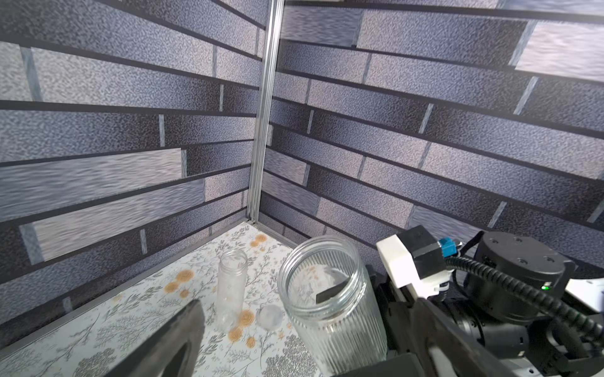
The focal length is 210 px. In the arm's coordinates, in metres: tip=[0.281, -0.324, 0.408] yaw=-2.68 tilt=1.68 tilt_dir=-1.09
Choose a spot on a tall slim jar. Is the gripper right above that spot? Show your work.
Tall slim jar: at (332, 339)
Going straight down, the gripper lands: below the picture
Error right in the picture ≈ 0.034 m
Error up in the picture ≈ 0.041 m
Picture right, in the arm's axes = (cos(yaw), sin(yaw)) = (cos(-2.68), sin(-2.68)) = (-0.895, -0.445)
Picture up, in the arm's axes = (-sin(yaw), cos(yaw)) = (0.445, -0.895)
Move = error right × picture right + error up × picture up = 0.034 × (-0.895, -0.445) + 0.041 × (0.445, -0.895) = (-0.012, -0.052) m
Goal = tip + move = (0.281, -0.324) + (-0.012, -0.052) = (0.269, -0.376) m
Length of the move = √((-0.012)² + (-0.052)²) = 0.053 m
Lined up (within 0.02 m)? 0.053 ≥ 0.02, so no
